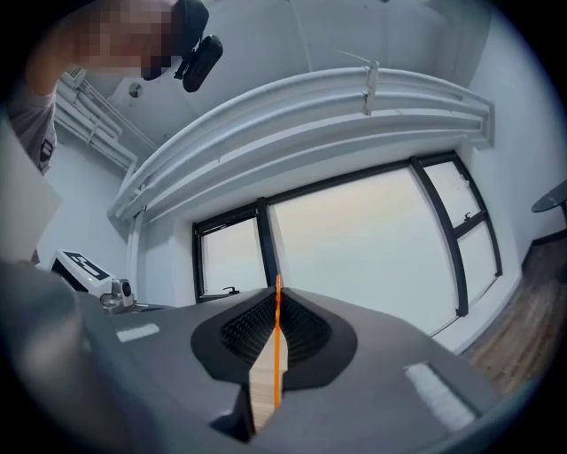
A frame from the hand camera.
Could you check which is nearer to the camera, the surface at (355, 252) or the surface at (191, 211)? The surface at (355, 252)
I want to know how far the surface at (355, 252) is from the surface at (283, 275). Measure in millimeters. 620 millimetres
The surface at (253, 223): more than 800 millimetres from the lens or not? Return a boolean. True
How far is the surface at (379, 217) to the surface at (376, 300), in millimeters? 673 millimetres
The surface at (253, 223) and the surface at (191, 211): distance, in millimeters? 640 millimetres
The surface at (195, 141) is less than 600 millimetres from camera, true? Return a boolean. False
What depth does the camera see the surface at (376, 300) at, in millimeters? 840 millimetres
